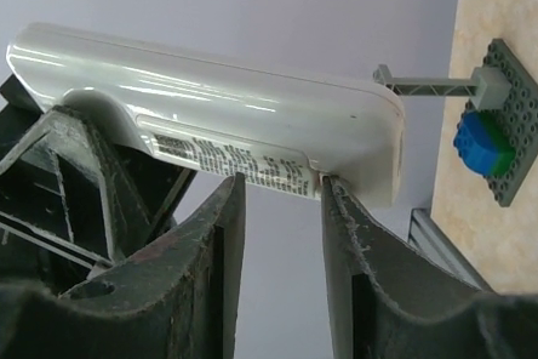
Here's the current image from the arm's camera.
[request] how much left or right till im lined up with the blue block at column 478, row 144
Report lengths in cm. Answer in a sentence.
[reply] The off-center distance of the blue block at column 478, row 144 from the gripper centerline is 18.6cm to the right.
[request] How much reach is still needed along the approach axis to get level with the blue block at column 478, row 144 in cm? Answer in a sentence.
[reply] The remaining forward travel before the fingers are even with the blue block at column 478, row 144 is 23.2cm.
